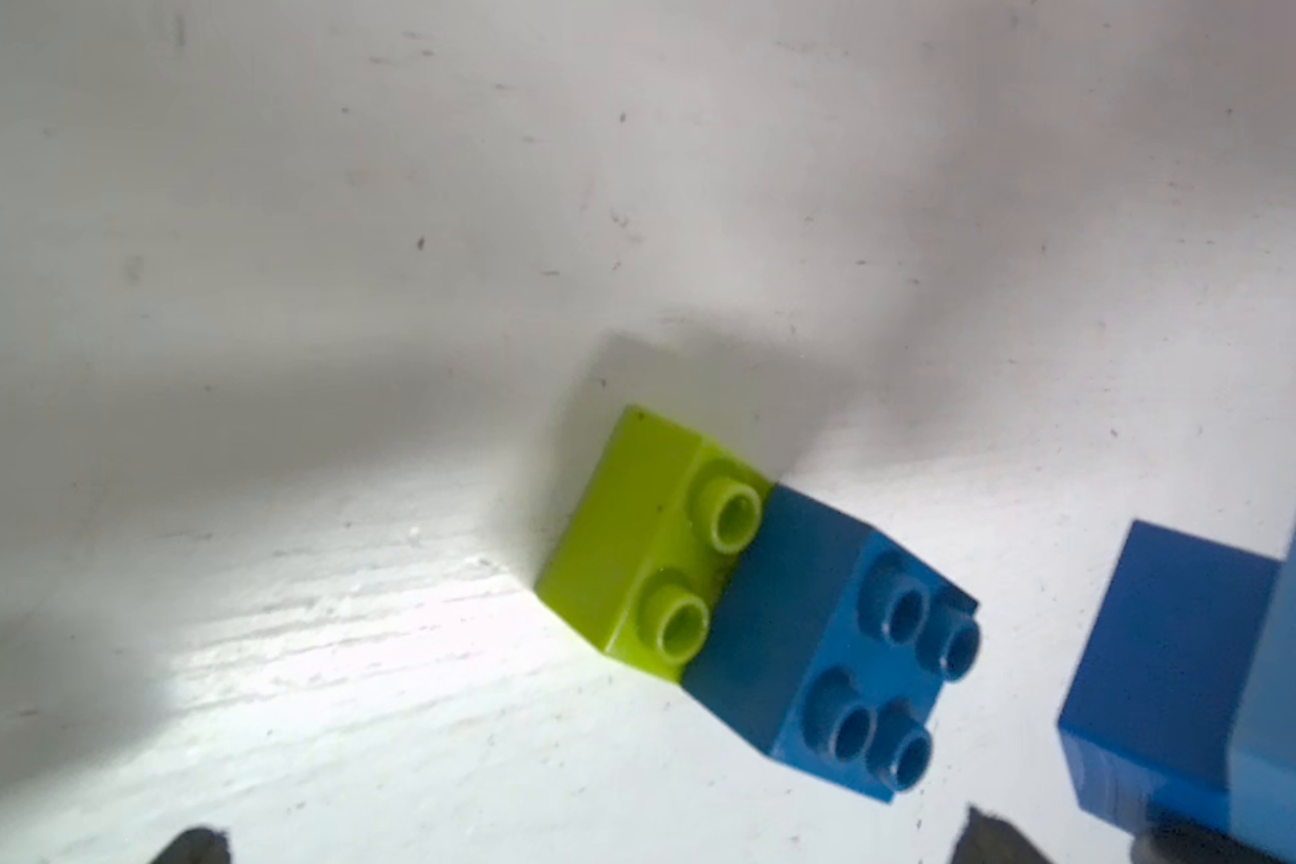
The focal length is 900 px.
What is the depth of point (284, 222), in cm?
10.4
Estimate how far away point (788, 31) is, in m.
0.136
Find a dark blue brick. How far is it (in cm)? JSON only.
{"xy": [841, 642], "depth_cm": 12.3}
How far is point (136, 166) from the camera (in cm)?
9.5
